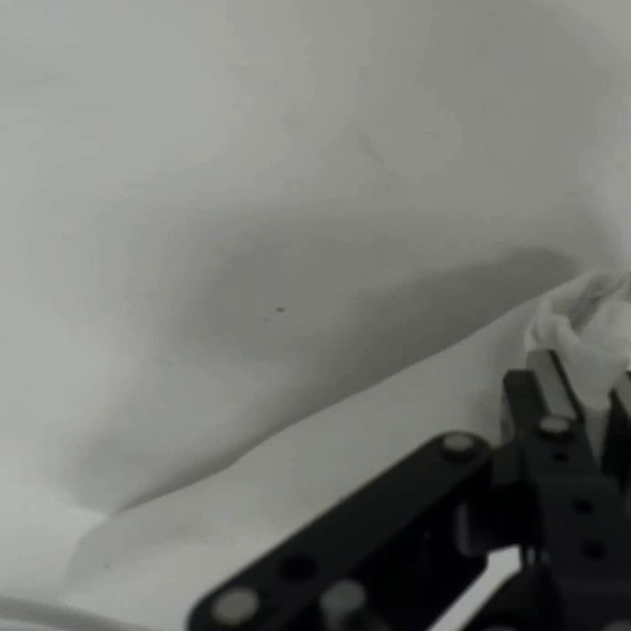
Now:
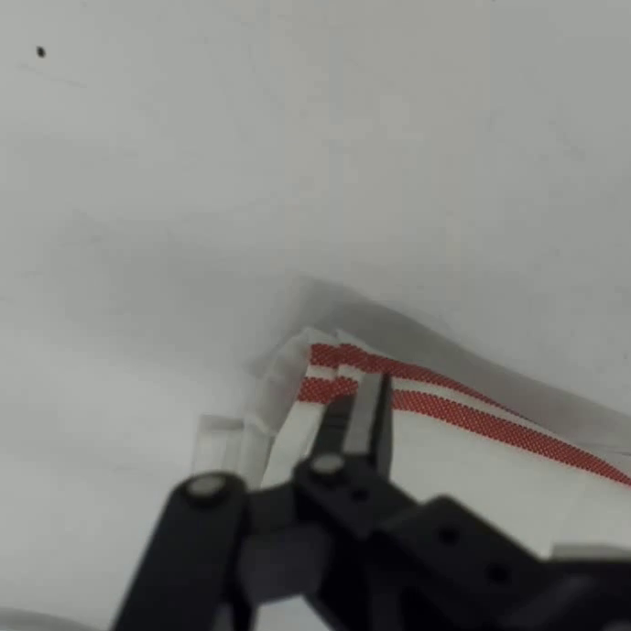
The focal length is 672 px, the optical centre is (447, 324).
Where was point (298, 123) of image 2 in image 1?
out of view
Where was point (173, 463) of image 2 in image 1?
[48, 377]
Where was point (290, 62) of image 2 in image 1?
out of view
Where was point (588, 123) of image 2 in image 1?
out of view
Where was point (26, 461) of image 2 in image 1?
out of view
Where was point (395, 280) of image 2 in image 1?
[284, 81]
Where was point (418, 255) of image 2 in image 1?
[310, 39]
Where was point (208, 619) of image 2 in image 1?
on the gripper
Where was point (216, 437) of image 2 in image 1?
[95, 334]
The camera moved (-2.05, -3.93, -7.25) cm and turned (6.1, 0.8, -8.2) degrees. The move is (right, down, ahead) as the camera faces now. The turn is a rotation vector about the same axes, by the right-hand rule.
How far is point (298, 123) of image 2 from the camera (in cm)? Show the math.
Match in image 1: out of view, so can't triangulate
Estimated depth ≈ 24.5 cm
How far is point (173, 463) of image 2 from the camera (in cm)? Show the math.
Match in image 1: (48, 377)
Lens distortion: small
Without the rotation = (48, 377) rotated by (-6.1, -0.8, 8.2) degrees = (23, 391)
Parallax in x = 23 - 173 = -150 px
Pixels from centre = 23 - 447 = -424 px
Depth = (focal length × move right - pixels from centre × move ahead) / parallax = (672 × (-2.05) - (-424) × (-7.25)) / (-150) = (-1377.6 - 3074) / (-150) = -4451.6 / (-150) = 29.7 cm
